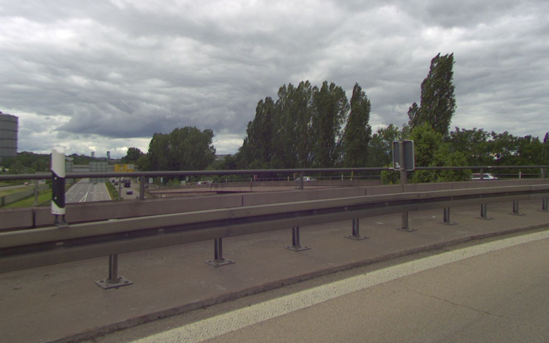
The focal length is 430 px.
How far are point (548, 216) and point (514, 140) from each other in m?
47.6

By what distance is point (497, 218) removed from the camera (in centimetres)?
918

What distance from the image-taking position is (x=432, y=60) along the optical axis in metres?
56.2

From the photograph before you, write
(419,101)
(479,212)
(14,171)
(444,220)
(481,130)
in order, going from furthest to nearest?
1. (419,101)
2. (481,130)
3. (479,212)
4. (444,220)
5. (14,171)

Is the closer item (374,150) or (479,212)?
(479,212)

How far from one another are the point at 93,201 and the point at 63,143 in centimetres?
153

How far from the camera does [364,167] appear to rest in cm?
850

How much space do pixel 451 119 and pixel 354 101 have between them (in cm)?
1949

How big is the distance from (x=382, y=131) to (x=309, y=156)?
15580 millimetres

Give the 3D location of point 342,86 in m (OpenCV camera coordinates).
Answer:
(12.34, -14.93, 78.85)

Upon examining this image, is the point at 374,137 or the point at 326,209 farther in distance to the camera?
the point at 374,137

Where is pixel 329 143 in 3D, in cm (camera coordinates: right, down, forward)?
(914, -467, 7370)

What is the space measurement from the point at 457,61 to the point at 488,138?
10066 mm

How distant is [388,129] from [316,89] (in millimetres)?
15238

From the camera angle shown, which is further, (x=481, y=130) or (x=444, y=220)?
(x=481, y=130)

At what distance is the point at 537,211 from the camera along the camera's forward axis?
1052cm

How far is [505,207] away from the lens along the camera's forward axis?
1093 cm

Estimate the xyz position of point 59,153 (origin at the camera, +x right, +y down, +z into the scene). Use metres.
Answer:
(-1.82, -0.15, 3.49)

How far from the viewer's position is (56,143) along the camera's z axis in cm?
351

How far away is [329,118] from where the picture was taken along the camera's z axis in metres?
71.6

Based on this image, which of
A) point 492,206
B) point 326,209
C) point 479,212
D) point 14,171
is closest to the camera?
point 14,171

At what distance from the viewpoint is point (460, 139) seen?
57313 mm

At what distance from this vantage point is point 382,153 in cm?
6880
